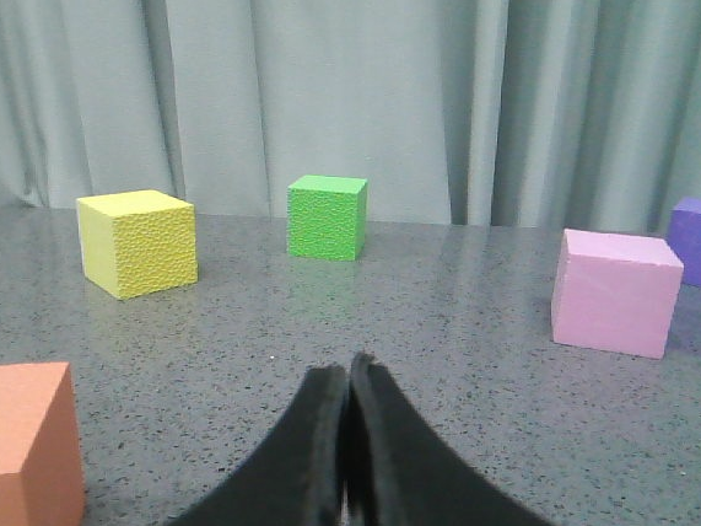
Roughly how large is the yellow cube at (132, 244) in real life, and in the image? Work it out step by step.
True span ≈ 8.3 cm
Endpoints: (81, 250), (194, 237)
Apparent span = √((194 - 81)² + (250 - 237)²) = 114 px
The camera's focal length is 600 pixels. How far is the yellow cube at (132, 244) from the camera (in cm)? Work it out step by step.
Distance = focal length × true span / apparent span = 600 × 8.3 / 114 = 43.7 cm
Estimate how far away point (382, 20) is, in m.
0.587
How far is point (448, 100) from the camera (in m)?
0.623
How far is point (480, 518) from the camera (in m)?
0.067
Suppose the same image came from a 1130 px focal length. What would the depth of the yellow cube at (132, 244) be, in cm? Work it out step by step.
Distance = focal length × true span / apparent span = 1130 × 8.3 / 114 = 82.3 cm
